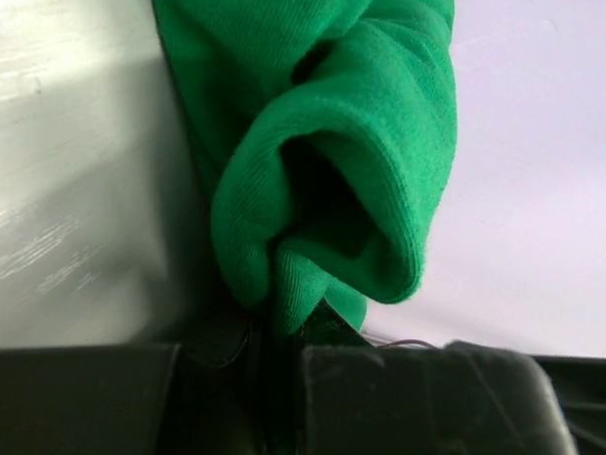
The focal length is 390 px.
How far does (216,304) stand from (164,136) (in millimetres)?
56

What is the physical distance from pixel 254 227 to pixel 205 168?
0.021m

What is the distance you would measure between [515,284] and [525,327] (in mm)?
102

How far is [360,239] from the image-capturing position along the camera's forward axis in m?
0.089

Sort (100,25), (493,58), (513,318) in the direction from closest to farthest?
1. (100,25)
2. (493,58)
3. (513,318)

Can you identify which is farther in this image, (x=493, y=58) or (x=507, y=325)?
(x=507, y=325)

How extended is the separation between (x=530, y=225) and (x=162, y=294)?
0.745 metres

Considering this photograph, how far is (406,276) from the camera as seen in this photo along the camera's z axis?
0.085m

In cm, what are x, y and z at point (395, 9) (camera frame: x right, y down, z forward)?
(3.0, -7.0, 12.6)

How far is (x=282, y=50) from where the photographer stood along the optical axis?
7.6 cm

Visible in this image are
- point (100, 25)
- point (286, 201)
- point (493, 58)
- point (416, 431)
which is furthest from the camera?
point (493, 58)

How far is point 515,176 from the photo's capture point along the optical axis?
672mm

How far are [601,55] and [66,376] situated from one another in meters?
0.743

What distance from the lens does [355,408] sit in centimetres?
3.1

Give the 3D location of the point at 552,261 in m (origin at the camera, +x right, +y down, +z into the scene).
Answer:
(0.449, 0.061, 0.693)

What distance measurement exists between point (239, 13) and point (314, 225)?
4.7 centimetres

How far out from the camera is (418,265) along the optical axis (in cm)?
8.4

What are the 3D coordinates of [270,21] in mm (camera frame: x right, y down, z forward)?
(-6, -38, 72)

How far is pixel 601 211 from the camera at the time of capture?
0.632 meters

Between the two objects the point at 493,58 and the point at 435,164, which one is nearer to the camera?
the point at 435,164

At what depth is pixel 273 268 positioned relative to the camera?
0.093m

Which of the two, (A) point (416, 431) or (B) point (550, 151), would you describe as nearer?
(A) point (416, 431)

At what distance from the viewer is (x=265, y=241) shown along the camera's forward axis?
0.088m
